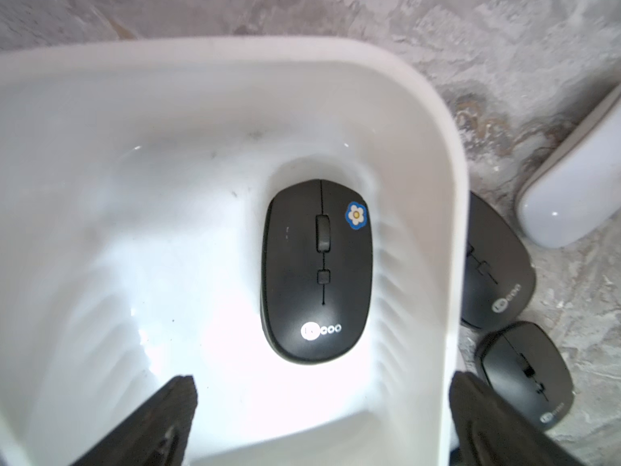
<question>Can you see whether the black mouse at [317, 246] or the white mouse at [607, 157] is farther from the camera?</question>
<answer>The white mouse</answer>
